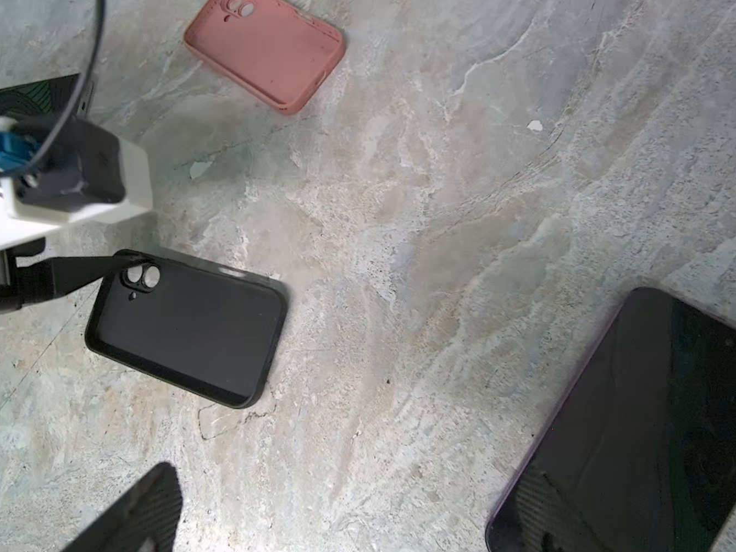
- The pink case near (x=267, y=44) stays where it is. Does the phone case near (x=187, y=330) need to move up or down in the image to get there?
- Up.
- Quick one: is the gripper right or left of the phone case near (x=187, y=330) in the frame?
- Right.
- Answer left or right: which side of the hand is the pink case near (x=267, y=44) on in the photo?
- Left.
